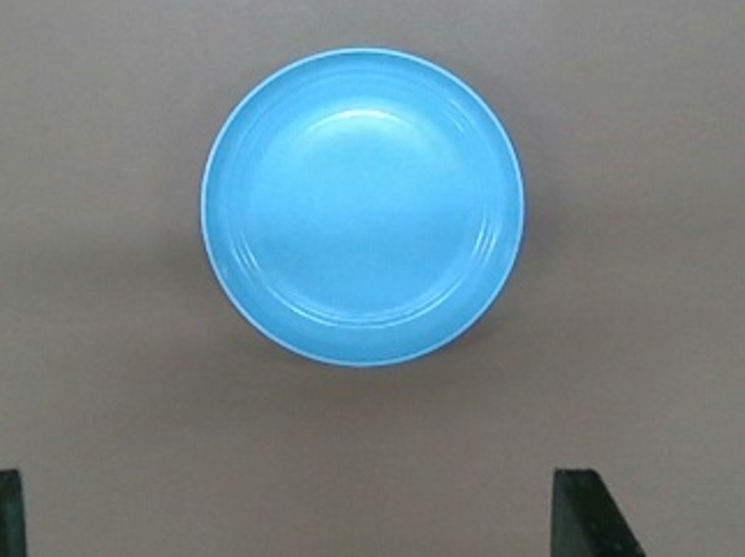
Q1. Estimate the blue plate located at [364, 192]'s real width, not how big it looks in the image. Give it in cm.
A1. I'd say 20 cm.

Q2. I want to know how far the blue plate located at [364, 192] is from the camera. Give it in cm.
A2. The camera is 57 cm from the blue plate located at [364, 192].

